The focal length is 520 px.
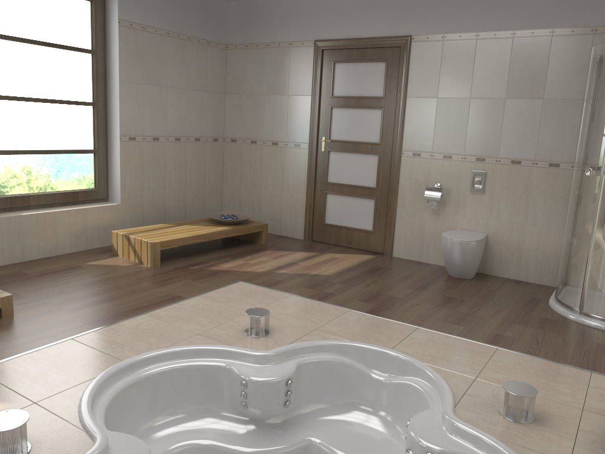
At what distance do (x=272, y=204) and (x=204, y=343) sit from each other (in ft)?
10.5

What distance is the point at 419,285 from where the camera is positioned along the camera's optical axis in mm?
4344

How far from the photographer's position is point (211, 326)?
3.25 m

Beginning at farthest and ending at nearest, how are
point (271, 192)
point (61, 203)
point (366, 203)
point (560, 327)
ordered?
1. point (271, 192)
2. point (366, 203)
3. point (61, 203)
4. point (560, 327)

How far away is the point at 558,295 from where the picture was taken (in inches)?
155

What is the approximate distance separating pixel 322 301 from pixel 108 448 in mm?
2012

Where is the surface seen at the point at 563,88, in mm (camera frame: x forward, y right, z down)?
(4282, 2137, -1132)

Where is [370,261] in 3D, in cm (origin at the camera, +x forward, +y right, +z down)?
(506, 66, 33)

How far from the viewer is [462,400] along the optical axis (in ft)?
8.21

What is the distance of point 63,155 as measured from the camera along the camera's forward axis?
4.80 m

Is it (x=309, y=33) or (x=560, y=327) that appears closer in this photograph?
(x=560, y=327)

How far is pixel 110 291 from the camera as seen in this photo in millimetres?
3788

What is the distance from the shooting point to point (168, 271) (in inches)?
172

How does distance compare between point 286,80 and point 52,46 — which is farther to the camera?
point 286,80

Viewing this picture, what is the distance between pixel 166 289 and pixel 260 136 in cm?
265

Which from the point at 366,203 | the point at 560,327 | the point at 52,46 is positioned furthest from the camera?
the point at 366,203

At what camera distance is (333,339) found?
3144 millimetres

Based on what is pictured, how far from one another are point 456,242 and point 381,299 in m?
0.94

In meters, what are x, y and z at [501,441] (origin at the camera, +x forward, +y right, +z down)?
(2.18, 0.83, 0.89)

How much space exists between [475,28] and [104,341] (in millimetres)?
3914

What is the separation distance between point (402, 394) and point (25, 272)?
3074mm

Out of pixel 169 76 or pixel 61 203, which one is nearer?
pixel 61 203

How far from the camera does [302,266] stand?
476 centimetres
